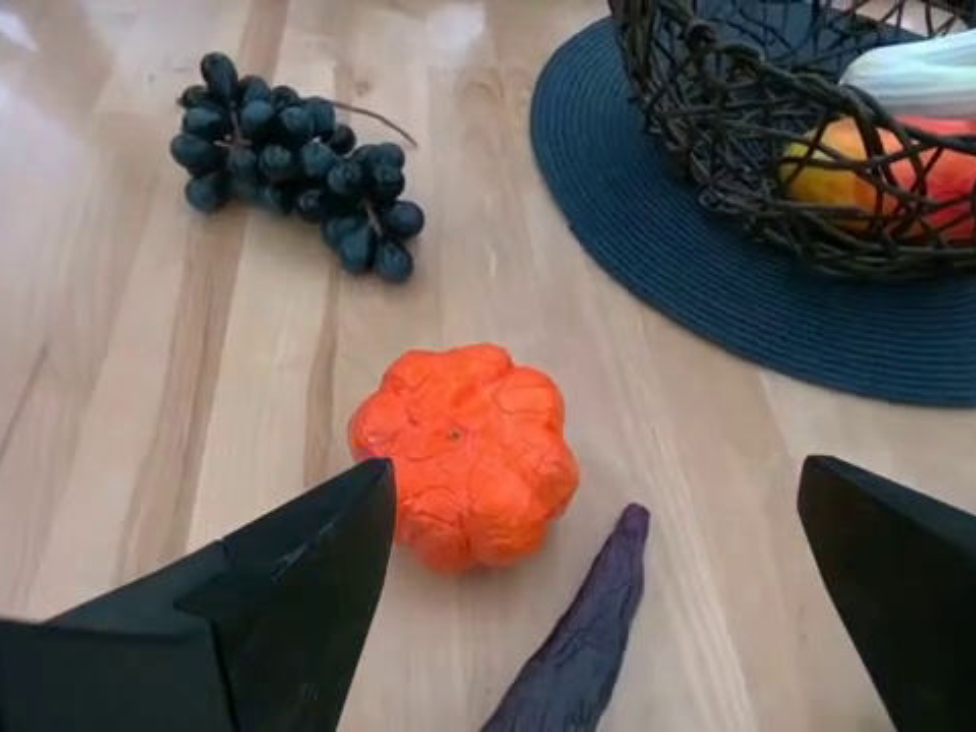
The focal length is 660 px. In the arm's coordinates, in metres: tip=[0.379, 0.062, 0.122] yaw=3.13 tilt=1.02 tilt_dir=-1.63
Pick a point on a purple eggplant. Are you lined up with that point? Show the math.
Purple eggplant: pixel (580, 623)
Going straight down, the gripper lands at: (540, 655)
Error right in the picture ≈ 0.013 m
Error up in the picture ≈ 0.011 m
Picture right, in the arm's axes = (cos(yaw), sin(yaw)) = (cos(3.13), sin(3.13)) = (-1.000, 0.012)
Picture up, in the arm's axes = (-sin(yaw), cos(yaw)) = (-0.012, -1.000)
Move = error right × picture right + error up × picture up = 0.013 × (-1.000, 0.012) + 0.011 × (-0.012, -1.000) = (-0.013, -0.011) m
Goal = tip + move = (0.379, 0.062) + (-0.013, -0.011) = (0.366, 0.051) m
Length of the move = √((-0.013)² + (-0.011)²) = 0.017 m
Lined up (within 0.02 m)? 0.017 < 0.02, so yes
